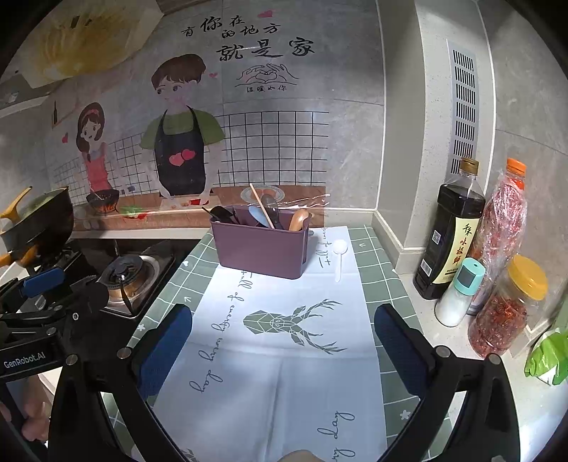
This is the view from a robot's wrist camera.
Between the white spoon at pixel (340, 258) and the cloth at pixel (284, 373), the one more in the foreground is the cloth.
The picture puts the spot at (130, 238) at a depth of 22.5 inches.
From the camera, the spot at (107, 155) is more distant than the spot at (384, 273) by 4.2 inches.
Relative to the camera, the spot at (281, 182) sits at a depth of 21.8 inches.
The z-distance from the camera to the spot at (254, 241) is 15.8 inches.
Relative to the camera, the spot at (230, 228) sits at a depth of 15.8 inches.
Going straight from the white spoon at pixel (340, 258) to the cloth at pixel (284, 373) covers 11.3 inches.
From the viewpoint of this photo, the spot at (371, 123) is 17.8 inches away.
